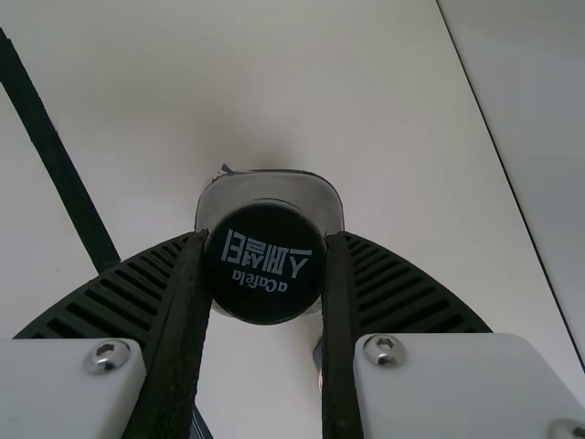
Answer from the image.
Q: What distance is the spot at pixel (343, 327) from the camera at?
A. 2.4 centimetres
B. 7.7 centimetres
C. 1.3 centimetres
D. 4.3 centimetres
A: B
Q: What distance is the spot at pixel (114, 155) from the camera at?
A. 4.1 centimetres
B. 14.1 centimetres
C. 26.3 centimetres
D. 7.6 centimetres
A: C
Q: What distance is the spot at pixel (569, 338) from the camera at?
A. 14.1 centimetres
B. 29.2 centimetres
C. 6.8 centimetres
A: B
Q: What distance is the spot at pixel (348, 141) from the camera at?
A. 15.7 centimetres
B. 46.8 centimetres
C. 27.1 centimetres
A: C
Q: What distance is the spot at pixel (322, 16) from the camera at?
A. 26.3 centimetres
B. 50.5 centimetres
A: A
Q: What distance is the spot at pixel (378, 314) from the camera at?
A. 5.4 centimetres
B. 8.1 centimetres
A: B
